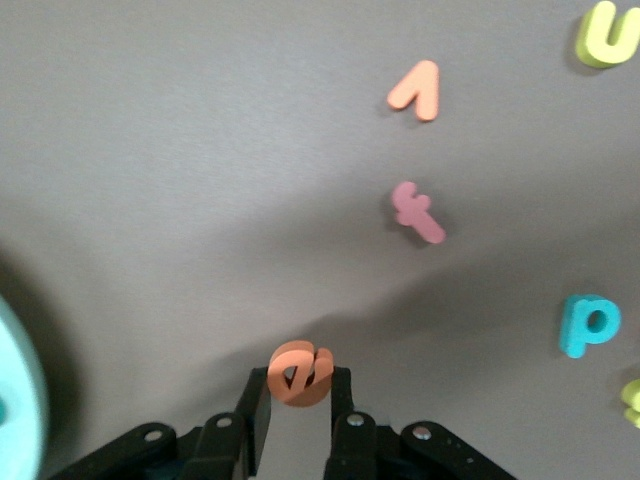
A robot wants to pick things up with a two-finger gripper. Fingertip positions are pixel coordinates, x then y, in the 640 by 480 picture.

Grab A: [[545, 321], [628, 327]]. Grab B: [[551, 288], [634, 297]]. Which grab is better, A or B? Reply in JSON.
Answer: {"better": "A", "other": "slips"}

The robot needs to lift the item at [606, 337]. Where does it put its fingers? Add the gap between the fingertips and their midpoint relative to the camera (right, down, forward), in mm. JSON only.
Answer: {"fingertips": [[542, 323], [632, 323]], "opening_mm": 47, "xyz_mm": [136, 41, 197]}

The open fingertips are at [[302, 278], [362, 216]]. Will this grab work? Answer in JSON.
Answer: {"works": false, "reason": "misses"}

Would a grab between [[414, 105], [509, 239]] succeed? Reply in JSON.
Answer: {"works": false, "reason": "misses"}

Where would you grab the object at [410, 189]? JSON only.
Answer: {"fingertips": [[391, 142], [431, 280]]}

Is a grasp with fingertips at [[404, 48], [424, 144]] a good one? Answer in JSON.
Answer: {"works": true}

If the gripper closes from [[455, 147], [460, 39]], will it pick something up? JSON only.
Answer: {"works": false, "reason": "misses"}

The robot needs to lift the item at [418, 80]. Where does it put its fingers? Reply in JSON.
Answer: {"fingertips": [[365, 94], [455, 94]]}

